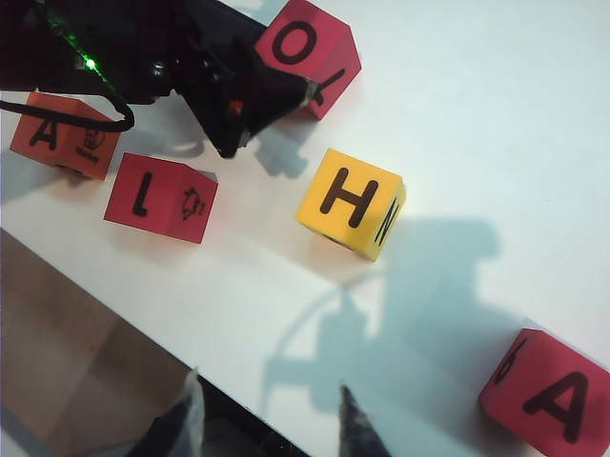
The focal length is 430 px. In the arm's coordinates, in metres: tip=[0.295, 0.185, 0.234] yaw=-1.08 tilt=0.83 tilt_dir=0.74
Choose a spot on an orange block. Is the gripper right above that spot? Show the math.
Orange block: pixel (81, 151)
Spot straight below the gripper: (380, 358)
Offset right in the picture ≈ -0.227 m
Offset up in the picture ≈ 0.151 m
Picture right, in the arm's axes = (cos(yaw), sin(yaw)) = (cos(-1.08), sin(-1.08)) = (0.471, -0.882)
Picture up, in the arm's axes = (-sin(yaw), cos(yaw)) = (0.882, 0.471)
Move = offset right * picture right + offset up * picture up = -0.227 * (0.471, -0.882) + 0.151 * (0.882, 0.471) = (0.026, 0.271) m
Target = tip + move = (0.295, 0.185) + (0.026, 0.271) = (0.321, 0.456) m
Length of the move = sqrt(0.026^2 + 0.271^2) = 0.272 m
Lined up (within 0.02 m)? 0.272 >= 0.02, so no
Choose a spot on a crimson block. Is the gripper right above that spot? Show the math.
Crimson block: pixel (159, 195)
Spot straight below the gripper: (380, 358)
Offset right in the picture ≈ -0.141 m
Offset up in the picture ≈ 0.104 m
Picture right, in the arm's axes = (cos(yaw), sin(yaw)) = (cos(-1.08), sin(-1.08)) = (0.471, -0.882)
Picture up, in the arm's axes = (-sin(yaw), cos(yaw)) = (0.882, 0.471)
Move = offset right * picture right + offset up * picture up = -0.141 * (0.471, -0.882) + 0.104 * (0.882, 0.471) = (0.025, 0.173) m
Target = tip + move = (0.295, 0.185) + (0.025, 0.173) = (0.320, 0.358) m
Length of the move = sqrt(0.025^2 + 0.173^2) = 0.175 m
Lined up (within 0.02 m)? 0.175 >= 0.02, so no
